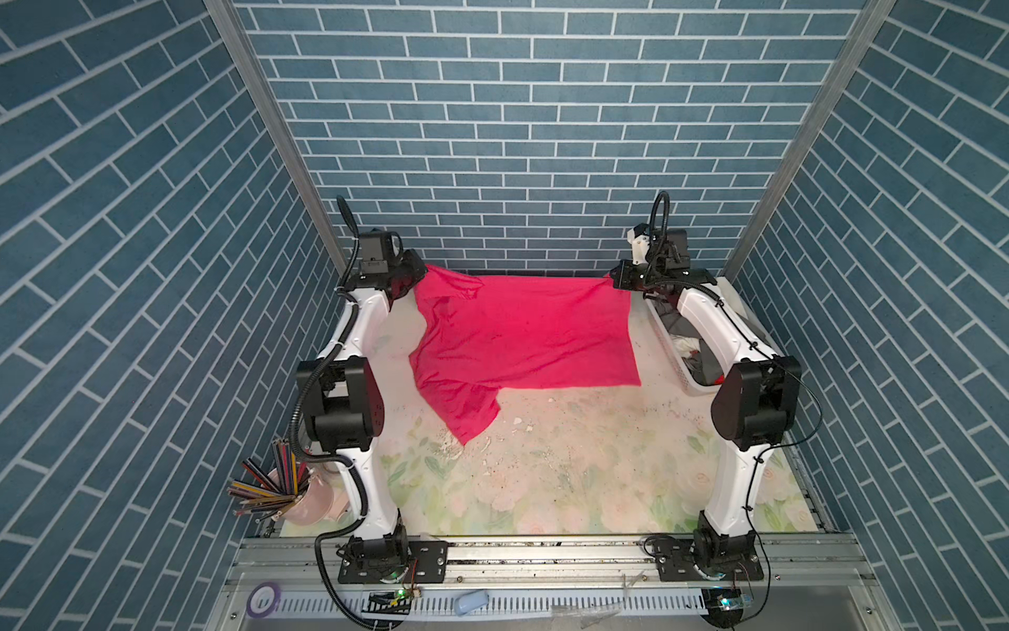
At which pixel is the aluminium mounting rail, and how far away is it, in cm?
(793, 561), 77.0 cm
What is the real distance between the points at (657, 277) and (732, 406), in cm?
28.1
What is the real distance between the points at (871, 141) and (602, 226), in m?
0.575
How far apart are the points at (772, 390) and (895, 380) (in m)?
0.319
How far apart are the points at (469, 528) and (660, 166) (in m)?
0.944
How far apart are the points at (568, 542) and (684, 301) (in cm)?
53.3
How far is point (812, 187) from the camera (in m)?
0.892
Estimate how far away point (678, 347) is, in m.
0.996
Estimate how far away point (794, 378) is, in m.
0.514
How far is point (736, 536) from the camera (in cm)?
64.8
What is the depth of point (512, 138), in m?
0.903
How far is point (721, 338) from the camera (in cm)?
59.0
